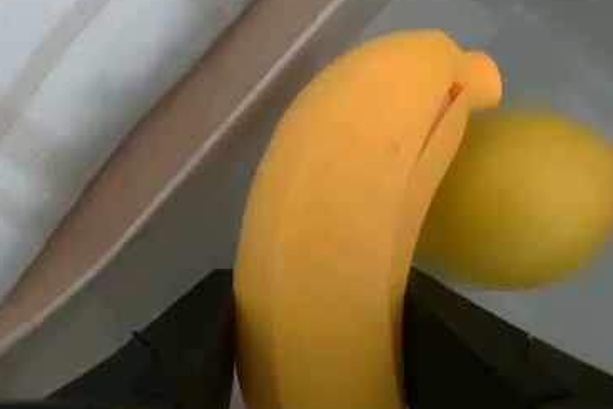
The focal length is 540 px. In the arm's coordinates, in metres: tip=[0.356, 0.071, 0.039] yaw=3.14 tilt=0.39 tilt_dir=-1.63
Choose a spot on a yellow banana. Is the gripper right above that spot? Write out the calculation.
Yellow banana: pixel (341, 244)
Spot straight below the gripper: (311, 287)
Offset right in the image ~ 0.000 m
Offset up in the image ~ 0.011 m
Image right, in the arm's axes = (cos(yaw), sin(yaw)) = (cos(3.14), sin(3.14)) = (-1.000, 0.002)
Image up, in the arm's axes = (-sin(yaw), cos(yaw)) = (-0.002, -1.000)
Move = offset right * image right + offset up * image up = 0.000 * (-1.000, 0.002) + 0.011 * (-0.002, -1.000) = (0.000, -0.011) m
Goal = tip + move = (0.356, 0.071) + (0.000, -0.011) = (0.356, 0.060) m
Distance to move = sqrt(0.000**2 + (-0.011)**2) = 0.011 m
Lined up (within 0.02 m)? 0.011 < 0.02, so yes
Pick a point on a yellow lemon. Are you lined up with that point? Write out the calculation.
Yellow lemon: pixel (525, 196)
Spot straight below the gripper: (311, 287)
Offset right in the image ~ 0.040 m
Offset up in the image ~ 0.019 m
Image right, in the arm's axes = (cos(yaw), sin(yaw)) = (cos(3.14), sin(3.14)) = (-1.000, 0.002)
Image up, in the arm's axes = (-sin(yaw), cos(yaw)) = (-0.002, -1.000)
Move = offset right * image right + offset up * image up = 0.040 * (-1.000, 0.002) + 0.019 * (-0.002, -1.000) = (-0.040, -0.019) m
Goal = tip + move = (0.356, 0.071) + (-0.040, -0.019) = (0.316, 0.052) m
Distance to move = sqrt((-0.040)**2 + (-0.019)**2) = 0.044 m
Lined up (within 0.02 m)? 0.044 >= 0.02, so no
